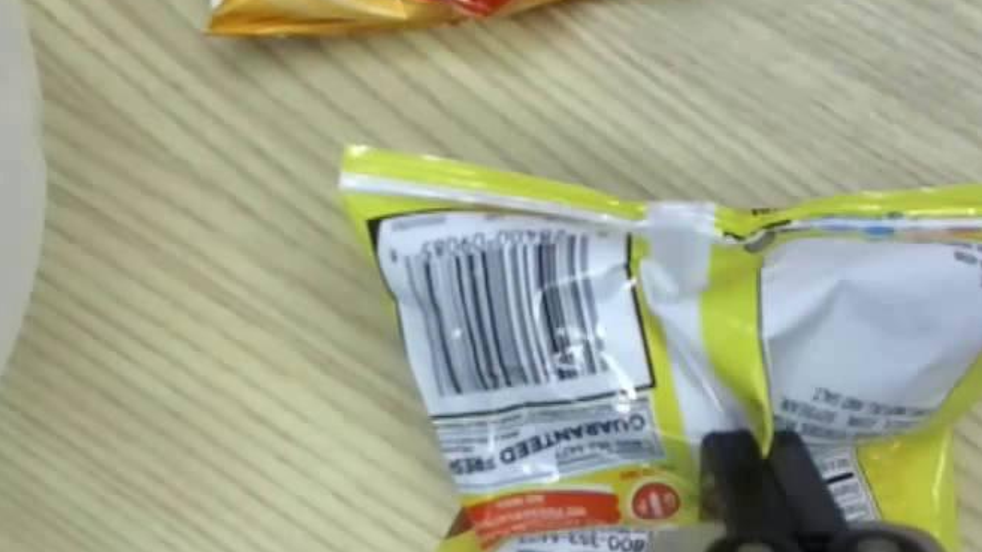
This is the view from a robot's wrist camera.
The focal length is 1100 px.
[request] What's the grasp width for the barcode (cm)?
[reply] Around 2.8 cm, I'd say.
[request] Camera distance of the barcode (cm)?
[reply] The camera is 17.3 cm from the barcode.
